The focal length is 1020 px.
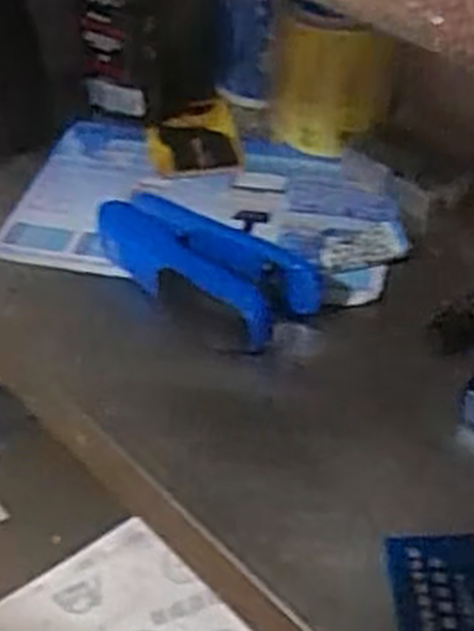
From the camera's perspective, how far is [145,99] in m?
0.601

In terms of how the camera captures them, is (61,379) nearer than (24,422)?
Yes

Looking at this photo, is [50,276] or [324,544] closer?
[324,544]

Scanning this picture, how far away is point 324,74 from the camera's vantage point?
0.571 m

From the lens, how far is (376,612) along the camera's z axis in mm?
374

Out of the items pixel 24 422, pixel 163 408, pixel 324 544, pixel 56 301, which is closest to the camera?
pixel 324 544

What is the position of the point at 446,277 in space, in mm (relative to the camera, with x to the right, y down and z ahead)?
(105, -19, 510)

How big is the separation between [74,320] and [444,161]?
231 mm

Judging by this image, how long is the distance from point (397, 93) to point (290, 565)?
29.0 cm

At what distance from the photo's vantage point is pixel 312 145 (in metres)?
0.592

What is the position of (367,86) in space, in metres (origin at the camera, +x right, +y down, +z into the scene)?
(0.074, -0.130, 0.571)

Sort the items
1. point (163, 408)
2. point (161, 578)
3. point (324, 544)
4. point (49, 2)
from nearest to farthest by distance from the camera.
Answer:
point (324, 544)
point (163, 408)
point (49, 2)
point (161, 578)

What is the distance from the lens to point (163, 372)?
46.5 centimetres

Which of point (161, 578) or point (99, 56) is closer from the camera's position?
point (99, 56)

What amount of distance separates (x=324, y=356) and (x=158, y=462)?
0.318ft

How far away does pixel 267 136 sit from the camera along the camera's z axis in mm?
609

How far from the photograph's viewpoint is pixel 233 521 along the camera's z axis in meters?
0.404

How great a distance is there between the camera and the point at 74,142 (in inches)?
23.75

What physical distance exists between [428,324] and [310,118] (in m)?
0.166

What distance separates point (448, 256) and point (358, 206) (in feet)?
0.183

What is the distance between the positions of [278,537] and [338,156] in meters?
0.261

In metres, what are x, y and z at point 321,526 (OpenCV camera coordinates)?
(0.033, 0.083, 0.403)

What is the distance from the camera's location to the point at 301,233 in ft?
1.765
